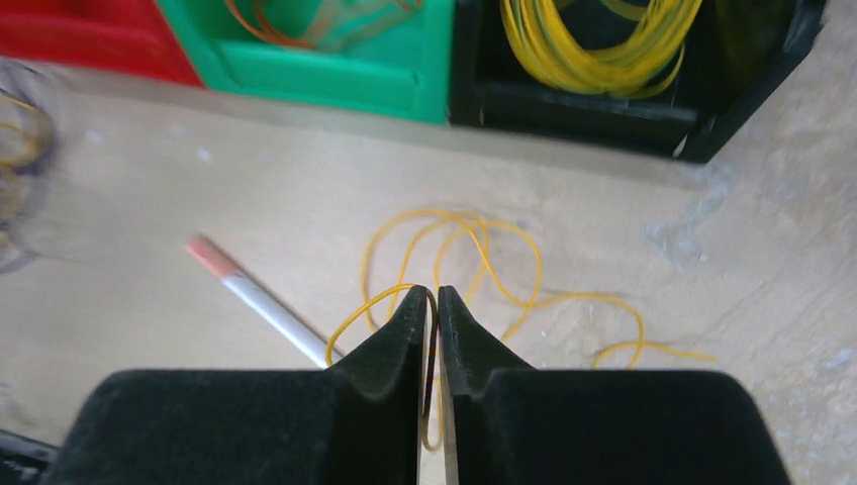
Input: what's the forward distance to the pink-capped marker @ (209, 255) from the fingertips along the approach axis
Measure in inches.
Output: 3.1 in.
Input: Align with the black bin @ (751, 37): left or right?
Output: Right.
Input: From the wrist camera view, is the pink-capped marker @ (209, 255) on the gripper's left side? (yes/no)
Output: Yes.
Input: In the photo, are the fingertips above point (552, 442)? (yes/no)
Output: Yes.
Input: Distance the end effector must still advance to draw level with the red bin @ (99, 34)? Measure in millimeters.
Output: 126 mm.
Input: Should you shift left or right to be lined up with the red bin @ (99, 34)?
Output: Left.
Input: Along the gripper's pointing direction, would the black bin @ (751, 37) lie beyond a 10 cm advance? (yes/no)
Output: No.
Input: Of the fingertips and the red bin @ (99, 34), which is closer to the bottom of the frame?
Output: The fingertips.
